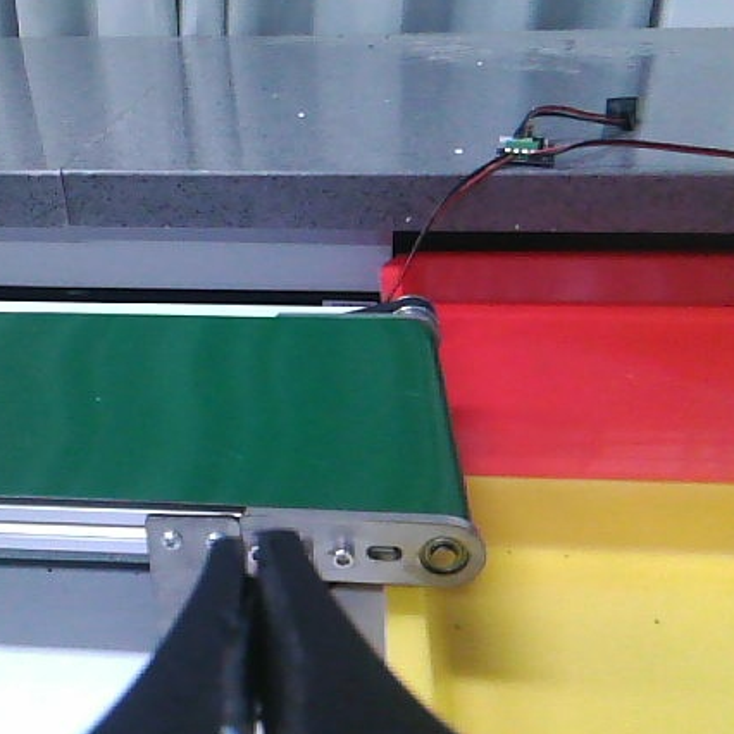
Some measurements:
Gust hitting the red tray at pixel x=615, y=381 on its centre-facing side: would it move left or right in the photo?
right
Which direction of camera yaw, right or left, would take the yellow tray at pixel x=633, y=650 farther from the middle of the image?
left
